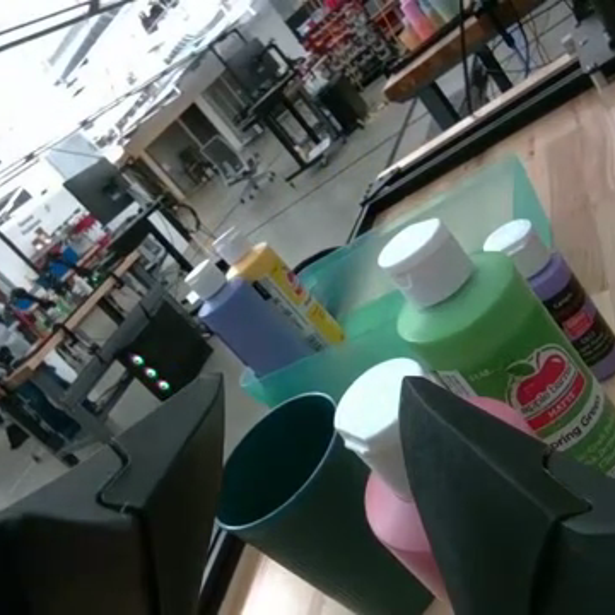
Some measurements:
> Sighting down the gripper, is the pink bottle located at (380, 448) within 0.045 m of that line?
Yes
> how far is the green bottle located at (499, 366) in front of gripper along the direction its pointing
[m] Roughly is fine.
0.08
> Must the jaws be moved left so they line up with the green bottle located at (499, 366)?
No
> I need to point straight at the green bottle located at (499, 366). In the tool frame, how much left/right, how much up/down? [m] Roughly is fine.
right by 0.07; down by 0.03
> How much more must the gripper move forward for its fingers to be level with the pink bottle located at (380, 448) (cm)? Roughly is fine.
1
